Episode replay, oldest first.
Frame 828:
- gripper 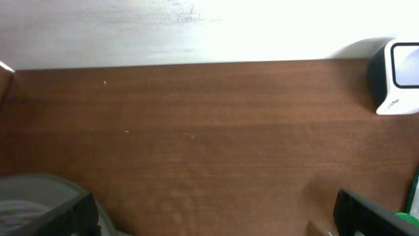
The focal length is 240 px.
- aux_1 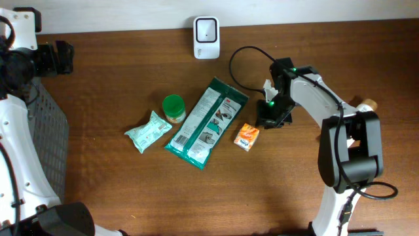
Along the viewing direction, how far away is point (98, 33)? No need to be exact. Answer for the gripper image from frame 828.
approx. 458 mm
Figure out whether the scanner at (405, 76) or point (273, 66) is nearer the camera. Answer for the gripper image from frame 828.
the scanner at (405, 76)
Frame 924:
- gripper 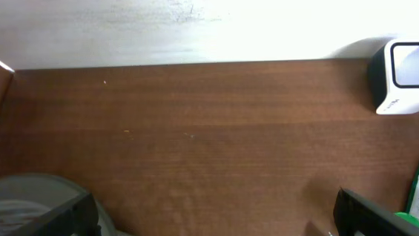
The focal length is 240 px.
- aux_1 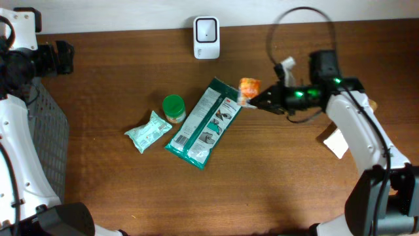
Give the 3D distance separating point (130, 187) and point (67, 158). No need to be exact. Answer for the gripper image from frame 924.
approx. 138 mm
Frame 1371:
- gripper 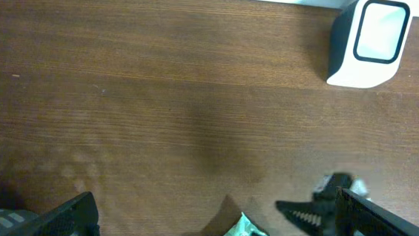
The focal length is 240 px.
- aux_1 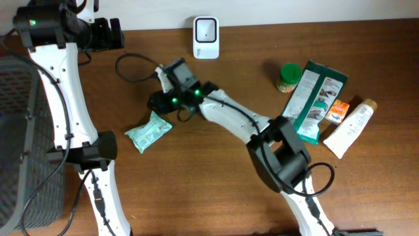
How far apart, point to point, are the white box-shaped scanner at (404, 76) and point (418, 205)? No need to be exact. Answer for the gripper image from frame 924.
approx. 223 mm
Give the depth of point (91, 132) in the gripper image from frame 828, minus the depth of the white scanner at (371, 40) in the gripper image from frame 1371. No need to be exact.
137 mm
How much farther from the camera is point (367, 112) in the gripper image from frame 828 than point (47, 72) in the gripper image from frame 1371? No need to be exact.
101 mm
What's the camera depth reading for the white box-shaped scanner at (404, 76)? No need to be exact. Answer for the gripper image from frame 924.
approx. 423 mm
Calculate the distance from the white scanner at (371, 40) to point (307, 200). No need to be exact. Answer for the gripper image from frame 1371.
approx. 267 mm
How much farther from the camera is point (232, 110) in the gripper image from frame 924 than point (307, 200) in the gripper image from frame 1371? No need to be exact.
99 mm
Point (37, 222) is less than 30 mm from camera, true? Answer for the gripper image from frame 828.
nope
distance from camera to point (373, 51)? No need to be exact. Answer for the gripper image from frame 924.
approx. 509 mm
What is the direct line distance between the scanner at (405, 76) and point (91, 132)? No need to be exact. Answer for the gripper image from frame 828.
approx. 603 mm
